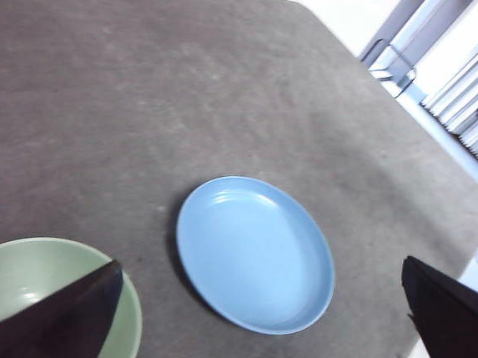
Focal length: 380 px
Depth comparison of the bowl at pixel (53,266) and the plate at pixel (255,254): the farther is the plate.
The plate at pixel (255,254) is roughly 0.200m across.
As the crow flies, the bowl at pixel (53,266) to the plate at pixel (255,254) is 0.215m.
